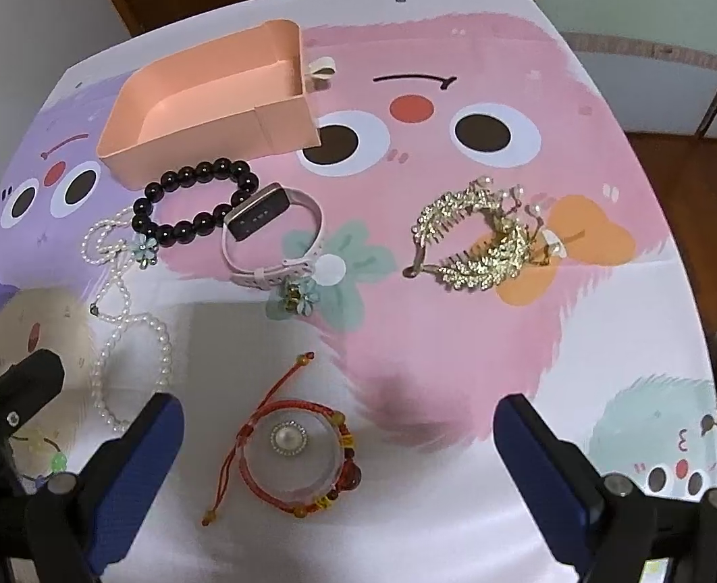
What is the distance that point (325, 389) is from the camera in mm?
214

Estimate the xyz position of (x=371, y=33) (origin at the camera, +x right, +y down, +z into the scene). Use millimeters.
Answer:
(16, -253, 350)

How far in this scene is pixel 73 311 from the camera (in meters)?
0.260

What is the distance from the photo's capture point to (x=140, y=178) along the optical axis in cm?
28.8

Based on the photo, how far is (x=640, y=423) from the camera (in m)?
0.178

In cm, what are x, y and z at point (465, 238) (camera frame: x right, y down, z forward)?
(6.4, -3.1, 24.1)

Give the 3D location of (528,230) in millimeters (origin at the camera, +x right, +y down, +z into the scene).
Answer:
(105, -37, 237)

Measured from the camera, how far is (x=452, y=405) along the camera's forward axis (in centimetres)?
20.2

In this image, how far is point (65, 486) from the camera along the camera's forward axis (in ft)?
0.204

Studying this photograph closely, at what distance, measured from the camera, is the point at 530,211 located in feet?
0.797

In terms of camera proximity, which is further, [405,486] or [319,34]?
[319,34]

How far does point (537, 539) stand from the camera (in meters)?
0.164

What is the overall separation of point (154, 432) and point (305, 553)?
13.5 centimetres

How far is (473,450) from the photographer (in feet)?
0.623

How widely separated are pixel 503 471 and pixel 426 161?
7.86 inches

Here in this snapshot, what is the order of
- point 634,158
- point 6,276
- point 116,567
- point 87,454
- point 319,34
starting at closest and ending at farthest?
1. point 116,567
2. point 87,454
3. point 634,158
4. point 6,276
5. point 319,34

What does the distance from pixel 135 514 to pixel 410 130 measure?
28.5 centimetres

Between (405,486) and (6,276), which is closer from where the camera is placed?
(405,486)

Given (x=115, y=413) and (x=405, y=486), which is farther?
(x=115, y=413)

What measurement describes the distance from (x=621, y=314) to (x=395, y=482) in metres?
0.157

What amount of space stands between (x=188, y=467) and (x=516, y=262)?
0.221 m

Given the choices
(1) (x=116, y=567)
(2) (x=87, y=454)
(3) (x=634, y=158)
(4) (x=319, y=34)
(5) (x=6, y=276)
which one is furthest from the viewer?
(4) (x=319, y=34)

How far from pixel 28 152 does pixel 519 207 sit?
1.788 ft
